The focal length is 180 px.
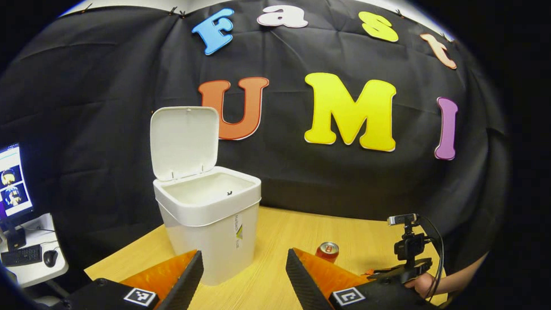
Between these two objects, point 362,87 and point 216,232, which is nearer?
point 216,232

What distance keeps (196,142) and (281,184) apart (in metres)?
0.392

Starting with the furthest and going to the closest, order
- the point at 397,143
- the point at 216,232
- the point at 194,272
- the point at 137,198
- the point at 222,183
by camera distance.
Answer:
the point at 137,198 > the point at 397,143 > the point at 222,183 > the point at 216,232 > the point at 194,272

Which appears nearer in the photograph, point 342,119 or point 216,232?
point 216,232

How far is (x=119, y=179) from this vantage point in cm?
59.3

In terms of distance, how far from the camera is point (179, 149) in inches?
15.09

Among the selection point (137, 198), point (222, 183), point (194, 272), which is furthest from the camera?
point (137, 198)

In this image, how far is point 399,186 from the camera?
0.582 meters

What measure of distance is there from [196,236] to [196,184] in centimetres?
18.9

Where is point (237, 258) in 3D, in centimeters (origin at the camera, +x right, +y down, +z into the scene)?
(-8.2, 27.0, 34.8)

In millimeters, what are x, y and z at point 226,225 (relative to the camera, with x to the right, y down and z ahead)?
(-88, 148, 300)

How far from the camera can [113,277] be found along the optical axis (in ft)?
0.699

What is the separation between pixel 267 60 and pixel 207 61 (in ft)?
0.920

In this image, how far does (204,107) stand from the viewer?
40.7 centimetres

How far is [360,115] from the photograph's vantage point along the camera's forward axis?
58.2 centimetres

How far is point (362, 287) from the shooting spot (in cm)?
6.2

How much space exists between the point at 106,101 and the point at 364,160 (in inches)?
42.69

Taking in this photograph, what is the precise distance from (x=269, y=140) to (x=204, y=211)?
1.502ft

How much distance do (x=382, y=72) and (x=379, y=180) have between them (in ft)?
1.532

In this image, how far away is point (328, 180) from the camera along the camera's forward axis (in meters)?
0.648

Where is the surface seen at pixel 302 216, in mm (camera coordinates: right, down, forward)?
(118, 277, 689)

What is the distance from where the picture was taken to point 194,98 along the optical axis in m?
0.712
